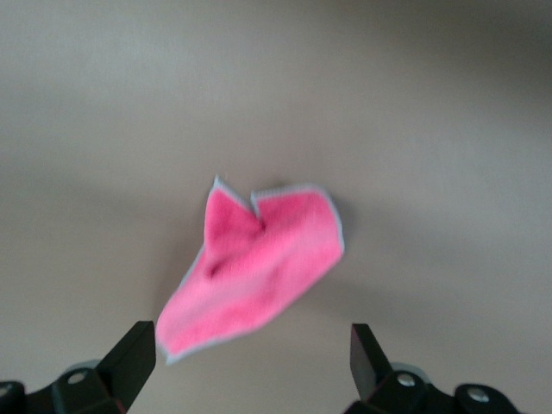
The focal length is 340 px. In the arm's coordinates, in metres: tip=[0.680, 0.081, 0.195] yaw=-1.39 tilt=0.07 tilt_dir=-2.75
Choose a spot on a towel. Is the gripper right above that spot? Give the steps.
Towel: pixel (269, 247)
Spot straight below the gripper: (262, 247)
Error right in the image ≈ 0.006 m
Error up in the image ≈ -0.001 m
Image right, in the arm's axes = (cos(yaw), sin(yaw)) = (cos(-1.39), sin(-1.39)) = (0.180, -0.984)
Image up, in the arm's axes = (-sin(yaw), cos(yaw)) = (0.984, 0.180)
Move = error right · image right + error up · image up = 0.006 · (0.180, -0.984) + (-0.001) · (0.984, 0.180) = (0.000, -0.006) m
Target = tip + move = (0.680, 0.081) + (0.000, -0.006) = (0.680, 0.075) m
Distance to move = √(0.000² + (-0.006)²) = 0.006 m
Lined up (within 0.02 m)? 0.006 < 0.02, so yes
